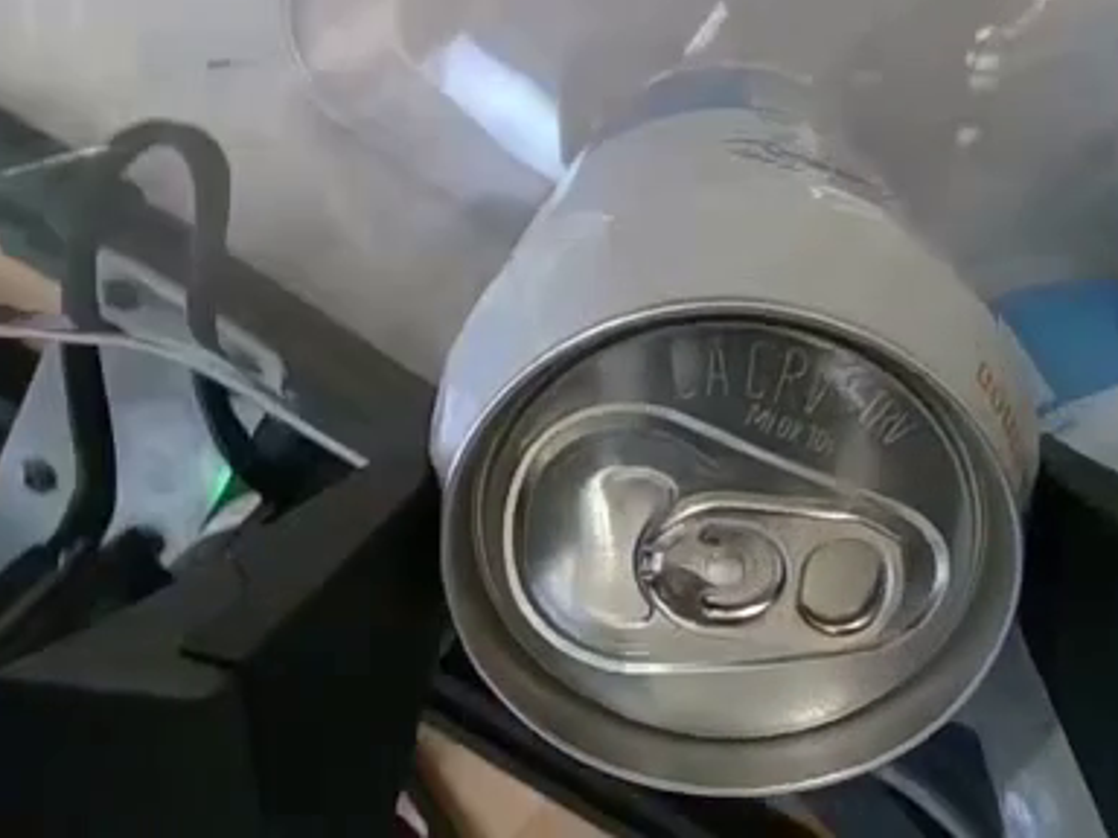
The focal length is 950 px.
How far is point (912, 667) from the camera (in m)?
0.085
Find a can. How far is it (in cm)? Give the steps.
Position in the image: (738, 435)
Edges: (474, 665), (953, 276)
Size in pixels = √((953 − 474)² + (665 − 276)²) = 617 px
Real size ≈ 5.6 cm
Distance = focal length × real size ÷ size in pixels = 950 × 5.6 ÷ 617 = 8.6 cm
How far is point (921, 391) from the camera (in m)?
0.078
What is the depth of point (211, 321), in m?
0.228
